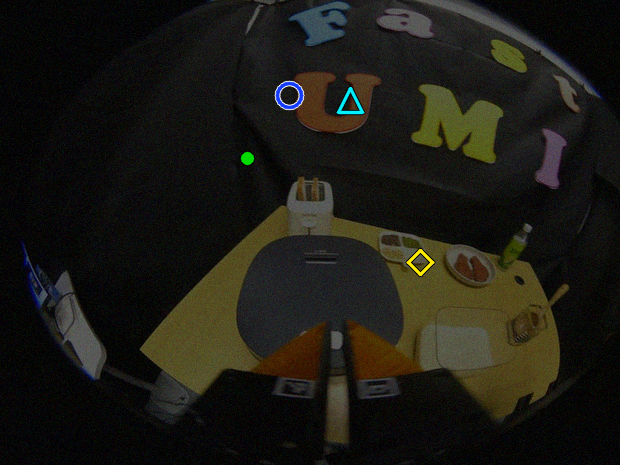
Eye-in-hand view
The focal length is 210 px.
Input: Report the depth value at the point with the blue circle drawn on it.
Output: 62.4 cm
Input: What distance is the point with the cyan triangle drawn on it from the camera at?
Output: 58.5 cm
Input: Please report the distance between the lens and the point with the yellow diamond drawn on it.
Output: 54.7 cm
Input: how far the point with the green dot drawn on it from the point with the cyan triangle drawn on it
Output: 49.2 cm
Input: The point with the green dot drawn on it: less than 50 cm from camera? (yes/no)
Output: no
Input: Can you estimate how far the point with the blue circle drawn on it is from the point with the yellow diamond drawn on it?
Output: 80.5 cm
